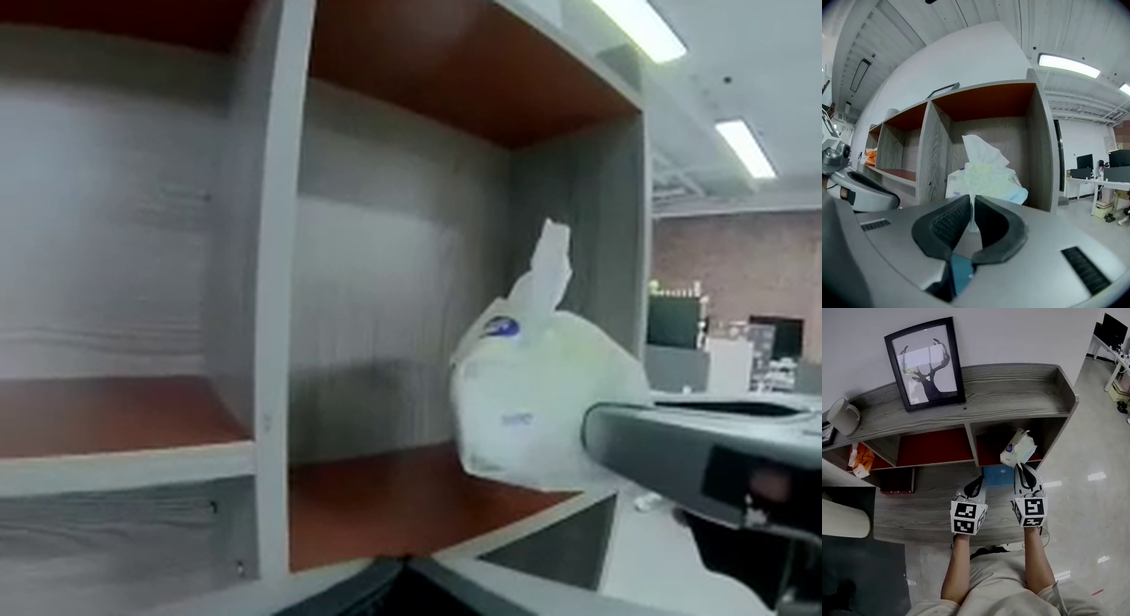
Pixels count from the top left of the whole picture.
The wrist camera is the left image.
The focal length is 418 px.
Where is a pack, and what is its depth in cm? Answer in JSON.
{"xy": [534, 403], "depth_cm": 18.1}
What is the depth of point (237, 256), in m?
0.149
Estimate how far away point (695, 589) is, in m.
1.468
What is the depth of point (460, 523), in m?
0.212
